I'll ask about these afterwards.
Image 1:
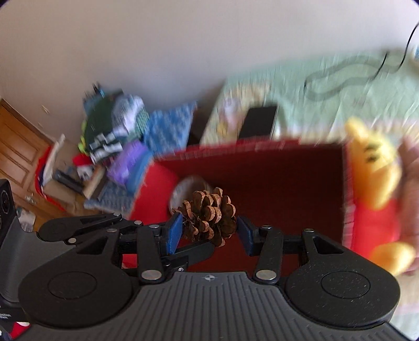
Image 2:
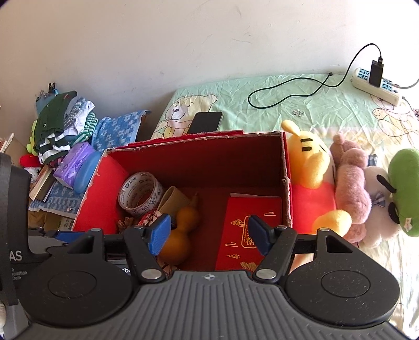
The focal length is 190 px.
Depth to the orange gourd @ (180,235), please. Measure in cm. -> approx. 26.7cm
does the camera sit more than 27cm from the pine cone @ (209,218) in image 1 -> nope
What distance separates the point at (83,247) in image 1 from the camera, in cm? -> approx. 6.5cm
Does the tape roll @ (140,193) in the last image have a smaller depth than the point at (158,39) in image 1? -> yep
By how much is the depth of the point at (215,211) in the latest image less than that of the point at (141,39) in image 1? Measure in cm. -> 11.8cm
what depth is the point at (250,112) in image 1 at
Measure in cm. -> approx. 35.8cm
